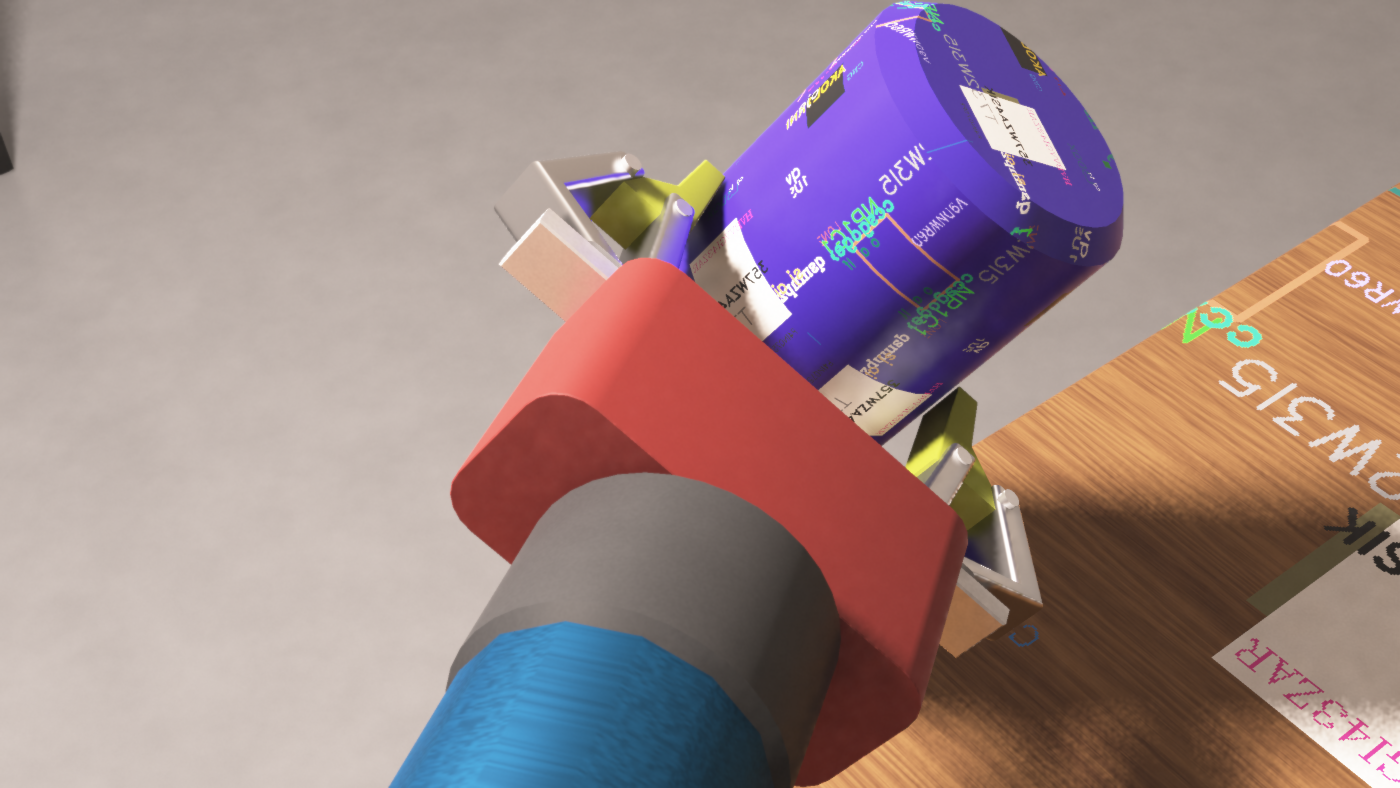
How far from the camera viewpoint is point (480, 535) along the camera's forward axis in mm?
351

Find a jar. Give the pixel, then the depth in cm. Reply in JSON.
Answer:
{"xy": [911, 213], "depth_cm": 38.6}

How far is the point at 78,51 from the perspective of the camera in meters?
1.846

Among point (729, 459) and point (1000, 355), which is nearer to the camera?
point (729, 459)

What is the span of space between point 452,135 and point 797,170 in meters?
1.352

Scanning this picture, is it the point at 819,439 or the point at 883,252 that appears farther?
the point at 883,252

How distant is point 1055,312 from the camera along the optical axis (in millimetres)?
1505

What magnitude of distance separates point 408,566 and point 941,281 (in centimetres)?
98.9

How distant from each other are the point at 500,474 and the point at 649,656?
6.4 cm

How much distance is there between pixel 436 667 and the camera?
126.6 cm

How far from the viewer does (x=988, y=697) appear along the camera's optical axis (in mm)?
491

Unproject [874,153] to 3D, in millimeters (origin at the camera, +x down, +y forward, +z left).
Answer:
(-51, 388, -37)

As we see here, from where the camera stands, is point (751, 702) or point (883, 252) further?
point (883, 252)

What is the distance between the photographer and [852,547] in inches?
13.78

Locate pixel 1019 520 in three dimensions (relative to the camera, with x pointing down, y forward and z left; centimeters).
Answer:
(2.9, 41.8, -7.3)

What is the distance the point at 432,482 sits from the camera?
1.394 meters

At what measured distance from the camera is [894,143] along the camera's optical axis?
1.261ft
